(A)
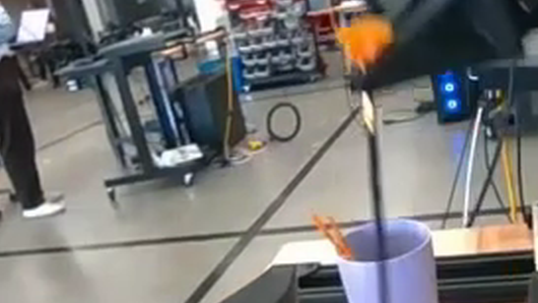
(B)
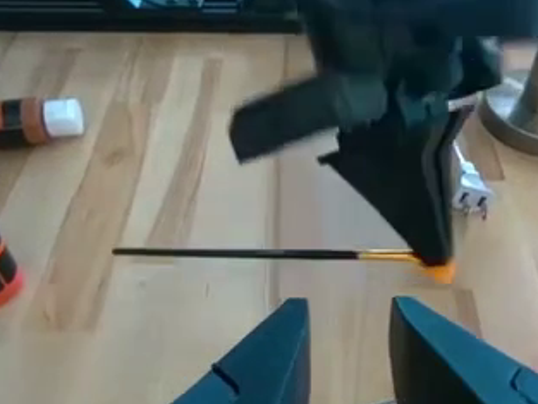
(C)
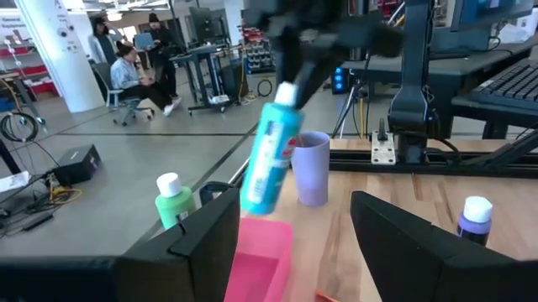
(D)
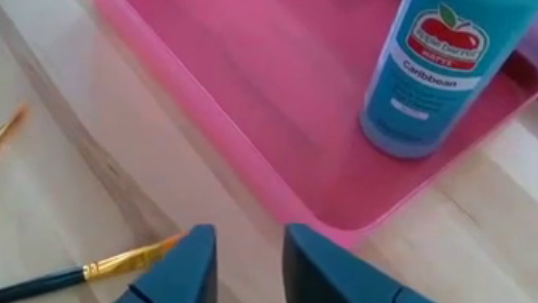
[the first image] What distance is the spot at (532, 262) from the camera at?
Close to 0.61 metres.
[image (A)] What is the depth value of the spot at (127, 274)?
Looks like 3.11 metres.
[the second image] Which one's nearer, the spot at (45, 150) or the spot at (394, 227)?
Closer: the spot at (394, 227)
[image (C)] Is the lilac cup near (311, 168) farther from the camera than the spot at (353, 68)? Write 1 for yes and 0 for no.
0
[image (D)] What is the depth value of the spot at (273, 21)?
Close to 0.34 metres.
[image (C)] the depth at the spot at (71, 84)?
I'd estimate 5.14 metres.
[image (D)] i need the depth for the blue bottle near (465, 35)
That's 0.21 metres.
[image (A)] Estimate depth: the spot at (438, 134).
Looks like 4.15 metres.
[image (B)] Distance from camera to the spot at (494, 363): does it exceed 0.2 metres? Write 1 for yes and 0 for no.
0
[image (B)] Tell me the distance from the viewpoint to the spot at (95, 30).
Estimated at 0.56 metres.
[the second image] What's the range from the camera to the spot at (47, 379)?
Roughly 0.30 metres.
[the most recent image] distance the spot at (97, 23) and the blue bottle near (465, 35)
It's about 0.23 metres.
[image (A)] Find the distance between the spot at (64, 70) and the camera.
Close to 4.14 metres.
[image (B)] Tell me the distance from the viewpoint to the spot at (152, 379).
Roughly 0.30 metres from the viewpoint.
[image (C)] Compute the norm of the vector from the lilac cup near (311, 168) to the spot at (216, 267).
Just about 0.42 metres.
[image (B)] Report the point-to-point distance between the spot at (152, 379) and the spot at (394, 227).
About 0.15 metres.
